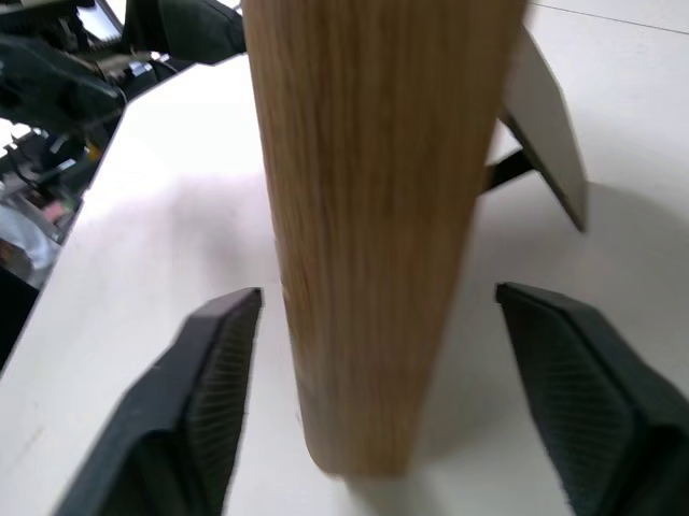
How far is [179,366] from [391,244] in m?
0.040

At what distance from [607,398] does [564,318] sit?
0.62 inches

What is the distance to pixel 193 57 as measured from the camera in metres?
0.185

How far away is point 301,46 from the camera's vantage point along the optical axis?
2.49 inches

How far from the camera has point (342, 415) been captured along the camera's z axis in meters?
0.105

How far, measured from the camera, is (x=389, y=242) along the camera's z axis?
75mm

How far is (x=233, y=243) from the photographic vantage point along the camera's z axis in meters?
0.241

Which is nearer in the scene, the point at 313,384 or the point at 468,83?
the point at 468,83

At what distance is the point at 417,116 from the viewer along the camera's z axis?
6.5cm

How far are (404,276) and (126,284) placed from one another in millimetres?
224

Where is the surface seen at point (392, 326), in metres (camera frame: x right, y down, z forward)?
(0.011, 0.014, 0.087)

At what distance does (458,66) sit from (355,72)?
0.015 m

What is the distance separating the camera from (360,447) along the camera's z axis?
0.365ft

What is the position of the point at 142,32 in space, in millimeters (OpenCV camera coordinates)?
(-86, -98, 183)

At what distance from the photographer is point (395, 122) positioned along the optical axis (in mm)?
65

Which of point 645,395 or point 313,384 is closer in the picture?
point 645,395

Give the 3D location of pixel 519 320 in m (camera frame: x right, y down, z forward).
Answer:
(0.039, 0.014, 0.092)

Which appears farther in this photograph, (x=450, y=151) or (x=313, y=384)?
(x=313, y=384)

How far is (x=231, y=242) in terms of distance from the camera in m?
0.243

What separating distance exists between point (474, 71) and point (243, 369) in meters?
0.068
